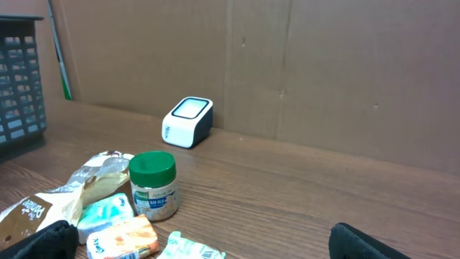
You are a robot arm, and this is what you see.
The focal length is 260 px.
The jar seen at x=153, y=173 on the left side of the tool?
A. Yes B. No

A.

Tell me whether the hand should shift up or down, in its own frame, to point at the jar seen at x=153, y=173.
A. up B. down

B.

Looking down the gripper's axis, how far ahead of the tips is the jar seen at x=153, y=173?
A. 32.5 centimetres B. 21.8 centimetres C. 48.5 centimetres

B.

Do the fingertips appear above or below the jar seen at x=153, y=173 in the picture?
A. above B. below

B.

